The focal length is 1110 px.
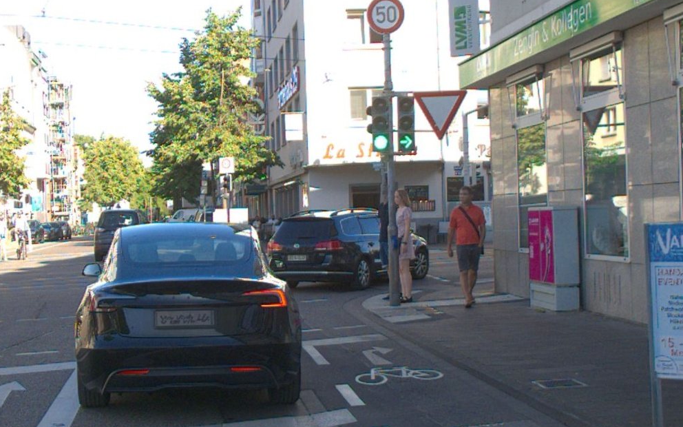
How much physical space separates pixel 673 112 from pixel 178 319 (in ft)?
21.6

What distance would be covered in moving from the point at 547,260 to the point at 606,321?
80.4 inches

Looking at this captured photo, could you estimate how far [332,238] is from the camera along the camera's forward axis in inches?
800

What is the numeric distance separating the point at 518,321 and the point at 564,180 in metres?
2.61

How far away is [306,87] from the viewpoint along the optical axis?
4654 centimetres

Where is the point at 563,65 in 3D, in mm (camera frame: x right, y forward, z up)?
(3004, 15584, 1930)

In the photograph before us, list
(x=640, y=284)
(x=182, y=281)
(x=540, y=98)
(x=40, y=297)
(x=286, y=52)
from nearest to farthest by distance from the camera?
(x=182, y=281) → (x=640, y=284) → (x=540, y=98) → (x=40, y=297) → (x=286, y=52)

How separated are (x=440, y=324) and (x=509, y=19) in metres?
6.00

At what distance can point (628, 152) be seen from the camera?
48.1ft

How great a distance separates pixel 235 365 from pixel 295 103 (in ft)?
143

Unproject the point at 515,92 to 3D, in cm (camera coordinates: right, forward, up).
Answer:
(268, 1765, 178)

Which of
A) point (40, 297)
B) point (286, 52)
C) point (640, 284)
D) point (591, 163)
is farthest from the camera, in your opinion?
point (286, 52)

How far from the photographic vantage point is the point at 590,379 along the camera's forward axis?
30.2 feet

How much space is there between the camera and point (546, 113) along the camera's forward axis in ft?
53.3

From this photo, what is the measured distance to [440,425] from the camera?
8108 mm

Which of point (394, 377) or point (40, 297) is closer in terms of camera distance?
point (394, 377)

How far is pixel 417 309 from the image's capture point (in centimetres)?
1619

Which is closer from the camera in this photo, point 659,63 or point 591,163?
point 659,63

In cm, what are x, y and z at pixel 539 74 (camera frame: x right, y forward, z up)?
(278, 1615, 187)

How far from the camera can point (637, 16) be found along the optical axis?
501 inches

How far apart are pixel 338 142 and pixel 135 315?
127ft

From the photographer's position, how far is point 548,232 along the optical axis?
15312mm

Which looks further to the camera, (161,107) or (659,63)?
(161,107)
